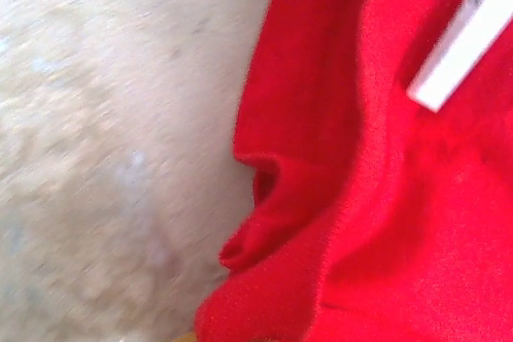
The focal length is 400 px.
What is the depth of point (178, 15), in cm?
10.0
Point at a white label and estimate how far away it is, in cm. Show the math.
Position in the image: (468, 38)
Edge pixels: (447, 26), (486, 51)
Size in pixels = √((486 − 447)² + (51 − 26)²) = 46 px
Actual size ≈ 1.3 cm
Depth = focal length × actual size ÷ size in pixels = 400 × 1.3 ÷ 46 = 11.3 cm
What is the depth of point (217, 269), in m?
0.11
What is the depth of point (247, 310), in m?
0.08
